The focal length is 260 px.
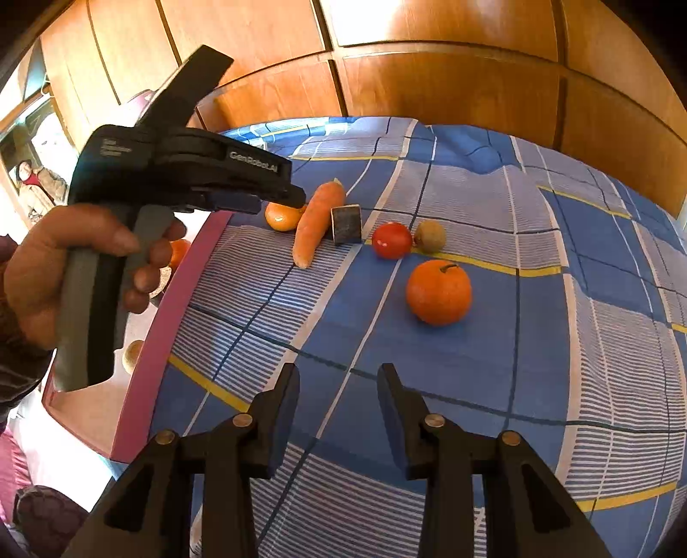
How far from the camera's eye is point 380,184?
0.881 ft

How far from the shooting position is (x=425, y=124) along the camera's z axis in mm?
365

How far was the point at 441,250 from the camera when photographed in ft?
0.64

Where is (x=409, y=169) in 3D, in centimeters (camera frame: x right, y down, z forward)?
(8.4, -15.2, 27.5)

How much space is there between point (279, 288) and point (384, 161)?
0.22 metres

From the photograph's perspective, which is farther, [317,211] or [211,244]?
[211,244]

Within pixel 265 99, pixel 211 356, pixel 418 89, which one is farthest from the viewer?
pixel 265 99

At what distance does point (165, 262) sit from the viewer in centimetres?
13.0

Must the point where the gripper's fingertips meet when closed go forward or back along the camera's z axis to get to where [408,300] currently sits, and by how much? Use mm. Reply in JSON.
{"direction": "forward", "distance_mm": 23}

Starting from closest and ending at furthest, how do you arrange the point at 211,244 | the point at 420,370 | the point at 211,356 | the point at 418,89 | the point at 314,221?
1. the point at 420,370
2. the point at 211,356
3. the point at 314,221
4. the point at 211,244
5. the point at 418,89

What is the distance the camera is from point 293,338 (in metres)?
0.17

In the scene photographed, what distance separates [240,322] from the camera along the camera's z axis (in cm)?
18.2

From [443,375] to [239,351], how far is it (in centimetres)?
12.9

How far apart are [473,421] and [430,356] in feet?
0.15

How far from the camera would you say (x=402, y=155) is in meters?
0.29

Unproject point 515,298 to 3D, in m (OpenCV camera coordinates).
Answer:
(0.123, -0.001, 0.154)

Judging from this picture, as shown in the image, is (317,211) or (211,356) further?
(317,211)

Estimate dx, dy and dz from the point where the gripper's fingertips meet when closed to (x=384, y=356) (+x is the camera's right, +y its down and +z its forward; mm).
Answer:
(26, -4, 20)

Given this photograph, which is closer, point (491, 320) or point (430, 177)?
point (491, 320)

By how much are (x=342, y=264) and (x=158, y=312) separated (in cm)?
14.7

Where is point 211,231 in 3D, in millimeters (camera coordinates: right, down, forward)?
(-130, -69, 242)

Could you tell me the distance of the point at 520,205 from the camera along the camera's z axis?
0.658 feet

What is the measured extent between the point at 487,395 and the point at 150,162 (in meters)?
0.20

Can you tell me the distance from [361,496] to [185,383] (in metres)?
0.14

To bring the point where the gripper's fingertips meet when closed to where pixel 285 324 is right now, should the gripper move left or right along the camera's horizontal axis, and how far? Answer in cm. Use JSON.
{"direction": "left", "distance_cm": 3.6}

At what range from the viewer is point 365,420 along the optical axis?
0.417 ft

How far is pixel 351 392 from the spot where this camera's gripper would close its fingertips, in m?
0.02
